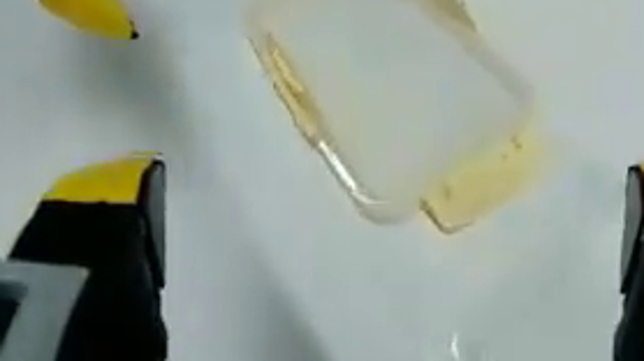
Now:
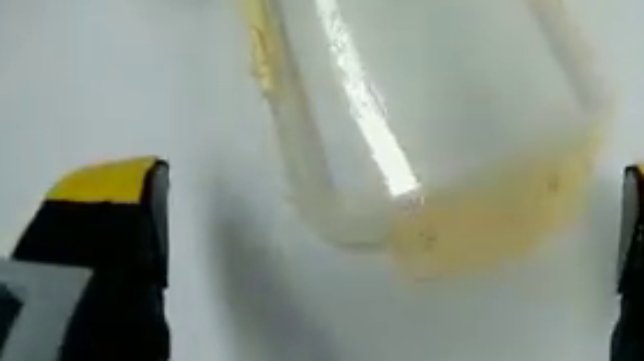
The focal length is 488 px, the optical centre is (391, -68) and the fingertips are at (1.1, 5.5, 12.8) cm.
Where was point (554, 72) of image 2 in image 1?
[494, 85]
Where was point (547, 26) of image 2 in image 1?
[482, 60]
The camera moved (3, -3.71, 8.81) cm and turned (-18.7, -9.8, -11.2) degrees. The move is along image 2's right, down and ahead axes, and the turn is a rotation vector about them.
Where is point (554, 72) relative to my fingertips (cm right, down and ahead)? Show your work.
Same point in image 1: (494, 85)
Lens distortion: large, but it mostly cancels out here
With the camera's turn undone = (494, 85) rotated by (18.7, 9.8, 11.2) degrees = (561, -50)
Disparity in y = -50 − 72 = -122 px
Pixels from centre = -50 − (-68) = 18 px
Depth = (focal length × move down − pixels from centre × move ahead) ÷ disparity = (488 × (-3.71) − 18 × 8.81) ÷ (-122) = (-1810.48 − 158.58) ÷ (-122) = -1969.06 ÷ (-122) = 16.1 cm
Right of the camera ≈ 5.8 cm
Down from the camera ≈ 5.0 cm
From the fingertips = (right, down, depth) − fingertips = (5.8, 5.0, 16.1) − (1.1, 5.5, 12.8) = (4.7, -0.5, 3.3) cm
Between the fingers? no
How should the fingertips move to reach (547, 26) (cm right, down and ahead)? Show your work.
Same point in image 1: (482, 60)
Lens distortion: small
With the camera's turn undone = (482, 60) rotated by (18.7, 9.8, 11.2) degrees = (555, -76)
Disparity in y = -76 − 26 = -102 px
Pixels from centre = -76 − (-68) = -8 px
Depth = (focal length × move down − pixels from centre × move ahead) ÷ disparity = (488 × (-3.71) − (-8) × 8.81) ÷ (-102) = (-1810.48 − (-70.48)) ÷ (-102) = -1740 ÷ (-102) = 17.1 cm
Right of the camera ≈ 5.8 cm
Down from the camera ≈ 3.5 cm
From the fingertips = (right, down, depth) − fingertips = (5.8, 3.5, 17.1) − (1.1, 5.5, 12.8) = (4.7, -2.0, 4.3) cm
Between the fingers? no
